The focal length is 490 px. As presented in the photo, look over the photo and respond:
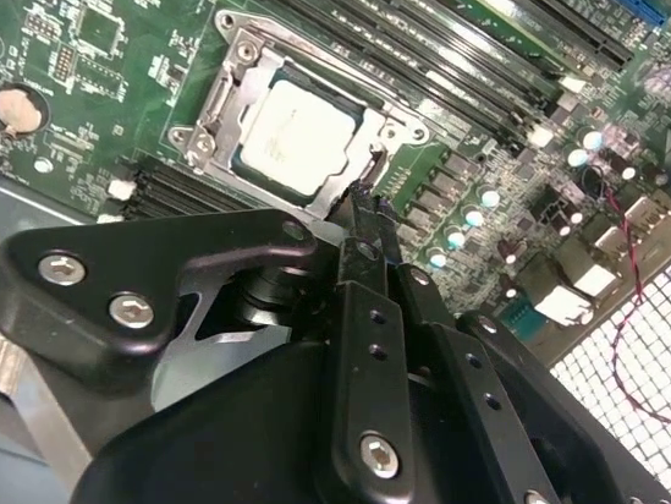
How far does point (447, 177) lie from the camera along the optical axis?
0.222 metres

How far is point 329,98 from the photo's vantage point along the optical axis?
20.6 centimetres

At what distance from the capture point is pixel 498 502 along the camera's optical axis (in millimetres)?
65

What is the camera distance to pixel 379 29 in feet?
0.630

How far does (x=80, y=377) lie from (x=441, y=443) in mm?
56

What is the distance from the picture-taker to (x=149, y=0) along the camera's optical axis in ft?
0.621

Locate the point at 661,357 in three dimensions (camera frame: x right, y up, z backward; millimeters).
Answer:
(131, -42, -195)

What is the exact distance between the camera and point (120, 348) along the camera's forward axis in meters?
0.064

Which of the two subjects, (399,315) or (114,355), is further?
(399,315)

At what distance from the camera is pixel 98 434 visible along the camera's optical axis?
63 mm

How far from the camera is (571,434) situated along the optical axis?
92 mm

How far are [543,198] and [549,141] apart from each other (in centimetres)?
2.9

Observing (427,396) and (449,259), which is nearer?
(427,396)

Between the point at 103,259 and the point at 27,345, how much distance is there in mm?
16

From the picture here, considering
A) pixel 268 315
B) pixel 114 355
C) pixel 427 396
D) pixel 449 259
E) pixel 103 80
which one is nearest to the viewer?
pixel 114 355

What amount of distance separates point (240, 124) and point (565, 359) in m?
0.191

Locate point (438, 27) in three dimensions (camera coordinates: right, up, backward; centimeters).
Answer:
(4.1, 8.9, -19.1)

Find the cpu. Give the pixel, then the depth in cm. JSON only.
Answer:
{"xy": [296, 127], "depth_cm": 20.8}
